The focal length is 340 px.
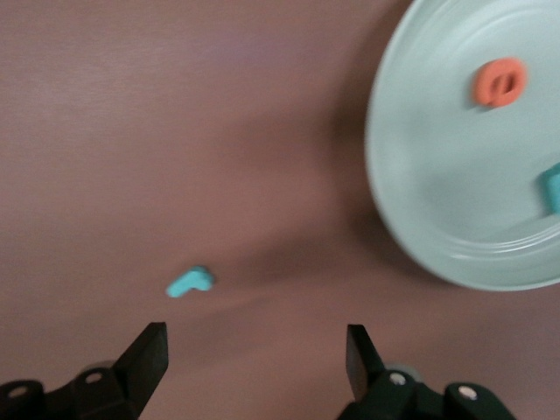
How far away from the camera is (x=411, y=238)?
0.195m

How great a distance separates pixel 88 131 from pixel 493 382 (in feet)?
1.113

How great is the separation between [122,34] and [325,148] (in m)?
0.125

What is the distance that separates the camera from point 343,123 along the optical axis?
19.6 cm

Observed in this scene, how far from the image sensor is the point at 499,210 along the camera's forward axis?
214 millimetres

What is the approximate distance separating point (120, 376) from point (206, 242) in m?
0.107

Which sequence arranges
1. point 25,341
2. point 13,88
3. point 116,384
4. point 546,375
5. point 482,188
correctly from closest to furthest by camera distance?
point 116,384 → point 13,88 → point 482,188 → point 25,341 → point 546,375

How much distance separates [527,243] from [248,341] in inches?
7.79

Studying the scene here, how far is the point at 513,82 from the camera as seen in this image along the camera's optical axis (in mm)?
186

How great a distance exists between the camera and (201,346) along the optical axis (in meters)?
0.239

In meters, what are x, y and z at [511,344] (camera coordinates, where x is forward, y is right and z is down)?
(0.255, 0.174, 0.101)

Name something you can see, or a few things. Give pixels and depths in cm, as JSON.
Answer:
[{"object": "plate", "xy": [438, 200], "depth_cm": 20.8}]

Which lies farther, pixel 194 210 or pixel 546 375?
pixel 546 375

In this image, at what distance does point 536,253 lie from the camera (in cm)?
21.8

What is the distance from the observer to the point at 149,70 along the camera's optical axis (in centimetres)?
18.2

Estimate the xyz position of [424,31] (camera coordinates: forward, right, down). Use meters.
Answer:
(0.173, 0.074, -0.093)

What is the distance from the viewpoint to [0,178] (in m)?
0.195

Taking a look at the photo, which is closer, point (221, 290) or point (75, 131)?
point (75, 131)
